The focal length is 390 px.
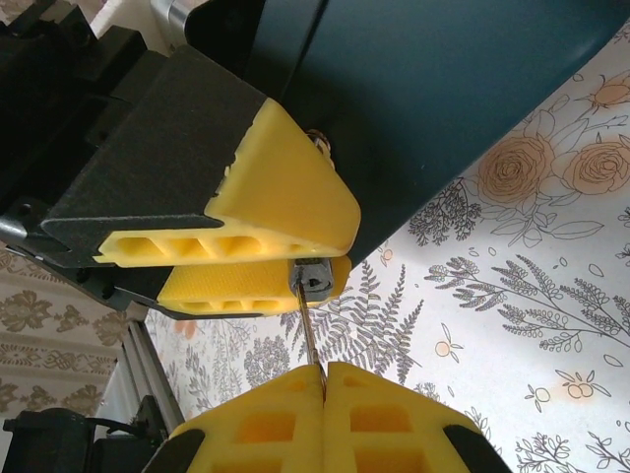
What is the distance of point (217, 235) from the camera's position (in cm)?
8.7

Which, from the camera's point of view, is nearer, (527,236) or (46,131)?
(46,131)

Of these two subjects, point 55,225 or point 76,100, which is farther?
point 76,100

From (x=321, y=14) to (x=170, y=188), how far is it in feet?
0.195

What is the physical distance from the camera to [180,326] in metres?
0.493

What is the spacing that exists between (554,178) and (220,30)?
0.167 metres

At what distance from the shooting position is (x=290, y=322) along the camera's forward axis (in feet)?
1.036

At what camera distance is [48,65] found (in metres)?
0.092

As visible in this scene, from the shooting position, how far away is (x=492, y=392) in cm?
17.9

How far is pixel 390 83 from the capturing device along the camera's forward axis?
0.102 meters

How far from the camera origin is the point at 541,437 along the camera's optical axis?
15.8cm

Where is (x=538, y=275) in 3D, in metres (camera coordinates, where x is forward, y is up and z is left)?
(0.179, -0.018, -0.104)

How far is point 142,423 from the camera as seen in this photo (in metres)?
0.456

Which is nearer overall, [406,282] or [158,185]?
[158,185]

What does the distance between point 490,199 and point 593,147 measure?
5.2cm

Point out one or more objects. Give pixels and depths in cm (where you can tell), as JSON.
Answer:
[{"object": "dark blue painted box", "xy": [443, 100], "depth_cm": 9.9}, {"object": "thin silvery key", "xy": [308, 330]}, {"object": "small dark-grey padlock", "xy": [315, 275], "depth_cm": 10.9}]

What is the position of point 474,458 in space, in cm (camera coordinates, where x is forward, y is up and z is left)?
(5.4, -3.2, -2.2)

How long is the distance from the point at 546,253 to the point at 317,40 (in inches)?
5.73
